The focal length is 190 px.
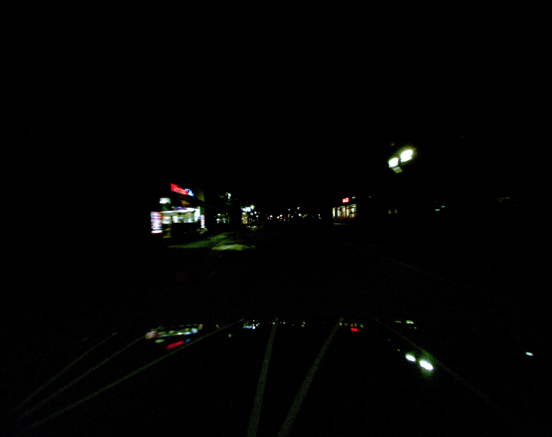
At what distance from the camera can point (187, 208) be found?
51.5 feet

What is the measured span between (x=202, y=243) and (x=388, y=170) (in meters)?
21.9

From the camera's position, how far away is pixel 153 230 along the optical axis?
11.1 meters

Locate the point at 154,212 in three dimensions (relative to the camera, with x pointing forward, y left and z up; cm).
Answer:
(1145, 722, 50)

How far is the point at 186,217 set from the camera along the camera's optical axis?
18.5m

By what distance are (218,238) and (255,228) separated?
25.7 ft

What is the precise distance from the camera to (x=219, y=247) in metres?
11.9

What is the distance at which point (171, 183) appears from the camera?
13368 millimetres

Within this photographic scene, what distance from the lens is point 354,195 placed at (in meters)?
15.0

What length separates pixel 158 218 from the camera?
11696mm

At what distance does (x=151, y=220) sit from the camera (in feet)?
36.4

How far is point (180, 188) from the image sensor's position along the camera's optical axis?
14589 mm

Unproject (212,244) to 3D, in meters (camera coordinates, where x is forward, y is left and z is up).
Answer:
(13.18, 4.38, -1.62)

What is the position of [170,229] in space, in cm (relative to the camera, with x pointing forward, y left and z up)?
(1306, 721, -61)
